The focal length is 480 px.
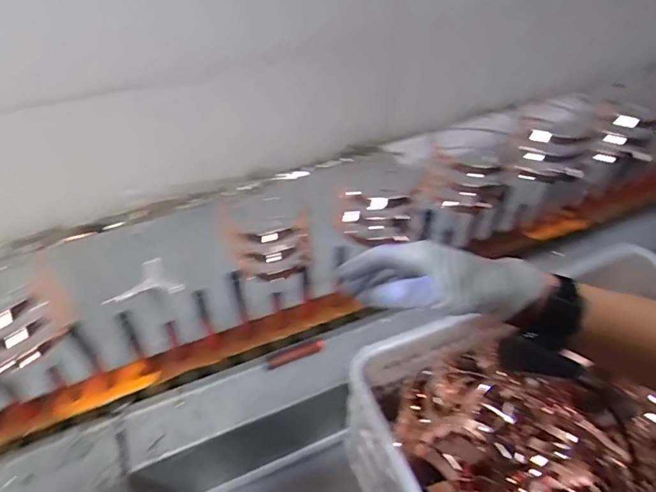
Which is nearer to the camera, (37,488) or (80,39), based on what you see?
(37,488)

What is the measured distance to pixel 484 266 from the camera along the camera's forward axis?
0.441m

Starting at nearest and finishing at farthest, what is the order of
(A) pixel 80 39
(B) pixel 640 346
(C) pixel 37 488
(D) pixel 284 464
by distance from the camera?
(B) pixel 640 346 → (C) pixel 37 488 → (D) pixel 284 464 → (A) pixel 80 39

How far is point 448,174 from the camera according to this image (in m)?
0.658

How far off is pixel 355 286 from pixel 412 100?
104.5cm

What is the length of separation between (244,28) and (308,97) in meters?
0.291

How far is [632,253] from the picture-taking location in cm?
77.0

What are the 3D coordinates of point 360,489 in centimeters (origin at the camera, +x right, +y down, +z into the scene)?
(5.4, 40.5, 79.4)

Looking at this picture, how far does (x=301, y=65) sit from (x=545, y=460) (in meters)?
0.975

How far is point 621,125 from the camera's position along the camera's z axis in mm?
732

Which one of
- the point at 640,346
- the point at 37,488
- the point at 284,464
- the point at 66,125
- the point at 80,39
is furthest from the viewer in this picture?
the point at 66,125

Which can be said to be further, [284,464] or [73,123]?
[73,123]

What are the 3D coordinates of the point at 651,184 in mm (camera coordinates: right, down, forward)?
(667, -127, 984)

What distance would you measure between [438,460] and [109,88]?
3.230 ft

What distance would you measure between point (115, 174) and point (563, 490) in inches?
43.49

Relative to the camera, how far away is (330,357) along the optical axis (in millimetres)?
751

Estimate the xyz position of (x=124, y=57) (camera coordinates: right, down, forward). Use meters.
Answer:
(-0.428, -0.397, 1.004)

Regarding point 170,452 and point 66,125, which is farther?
point 66,125

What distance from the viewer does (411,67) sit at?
1217mm

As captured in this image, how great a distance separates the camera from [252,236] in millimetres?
552

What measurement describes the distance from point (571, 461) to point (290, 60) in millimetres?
975

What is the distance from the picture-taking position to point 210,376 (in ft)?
2.378

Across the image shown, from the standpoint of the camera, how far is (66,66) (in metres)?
1.005
